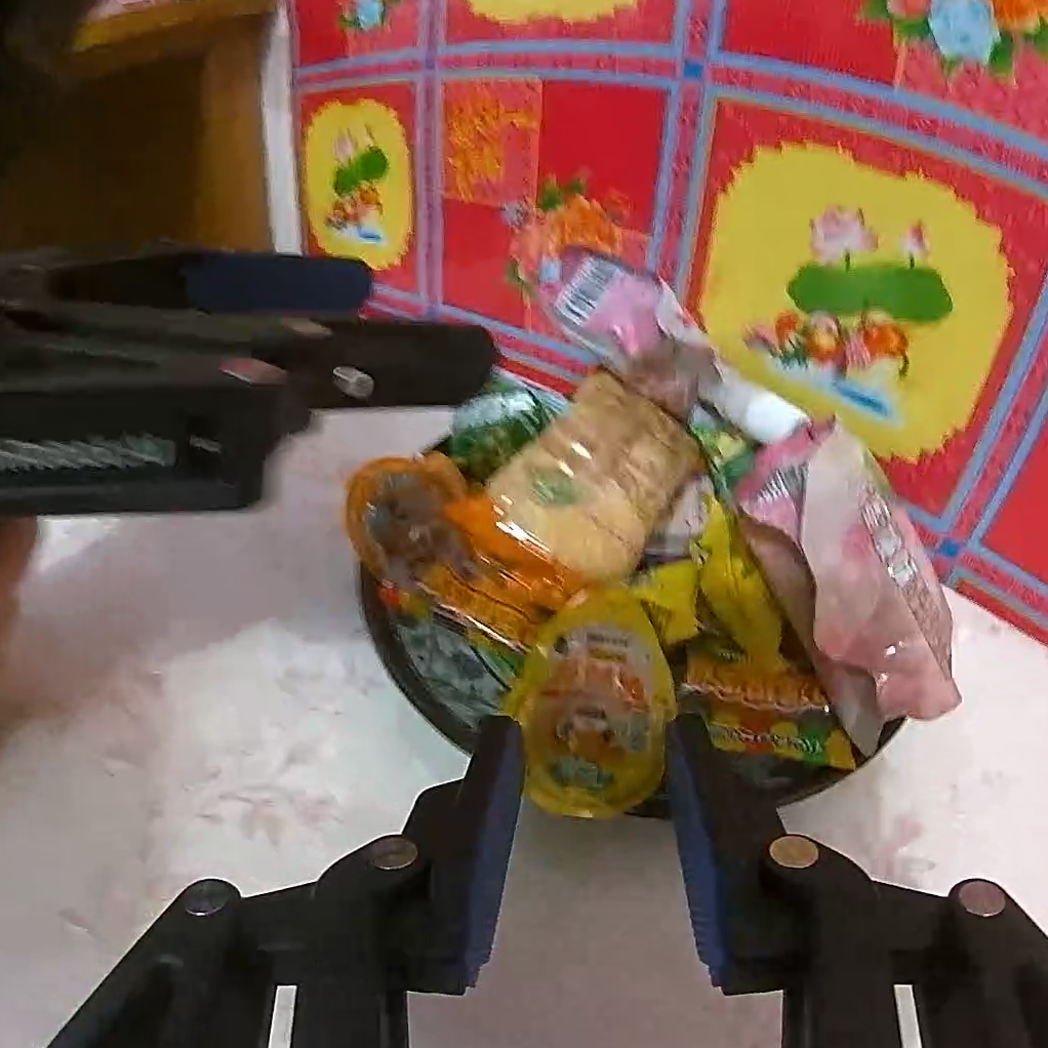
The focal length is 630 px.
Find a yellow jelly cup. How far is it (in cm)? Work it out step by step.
Location: (596, 711)
Opposite edges: (570, 607), (617, 815)
Apparent size = √((617 - 570)² + (815 - 607)²) = 213 px
Actual size ≈ 4.5 cm
Distance = focal length × actual size / apparent size = 630 × 4.5 / 213 = 13.3 cm
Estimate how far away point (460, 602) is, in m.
0.153
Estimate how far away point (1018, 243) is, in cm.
14.6
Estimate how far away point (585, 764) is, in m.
0.121
